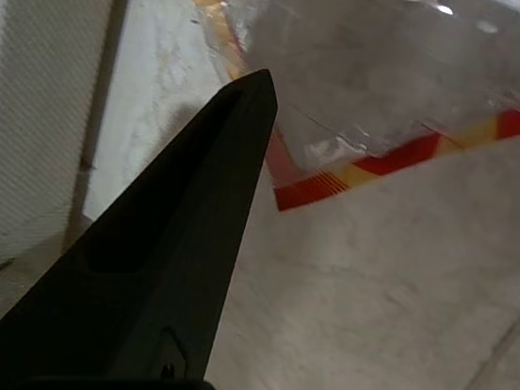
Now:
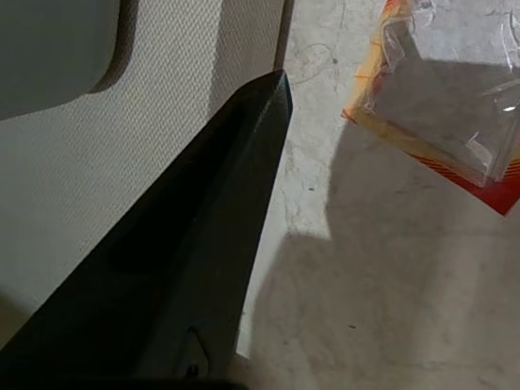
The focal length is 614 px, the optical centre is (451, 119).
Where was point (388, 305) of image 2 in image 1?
[283, 190]
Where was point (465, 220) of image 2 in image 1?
[401, 99]
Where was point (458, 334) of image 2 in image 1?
[368, 240]
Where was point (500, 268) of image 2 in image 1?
[437, 168]
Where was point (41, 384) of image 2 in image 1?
on the gripper
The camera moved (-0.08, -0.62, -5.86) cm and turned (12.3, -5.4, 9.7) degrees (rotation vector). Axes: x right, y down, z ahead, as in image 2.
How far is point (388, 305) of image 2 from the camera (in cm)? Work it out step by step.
Same point in image 1: (283, 190)
Lens distortion: small
Corrected for the turn = (283, 190) rotated by (-12.3, 5.4, -9.7) degrees = (363, 350)
Parallax in y = 350 - 305 = 45 px
Pixels from centre = 350 - 119 = 231 px
Depth = (focal length * move down - pixels from centre * move ahead) / parallax = (614 * (-0.62) - 231 * (-5.86)) / 45 = (-380.68 - (-1353.66)) / 45 = 972.98 / 45 = 21.6 cm
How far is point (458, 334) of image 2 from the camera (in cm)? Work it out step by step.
Same point in image 1: (368, 240)
Lens distortion: small
Corrected for the turn = (368, 240) rotated by (-12.3, 5.4, -9.7) degrees = (457, 392)
Parallax in y = 392 - 334 = 58 px
Pixels from centre = 392 - 119 = 273 px
Depth = (focal length * move down - pixels from centre * move ahead) / parallax = (614 * (-0.62) - 273 * (-5.86)) / 58 = (-380.68 - (-1599.78)) / 58 = 1219.1 / 58 = 21.0 cm
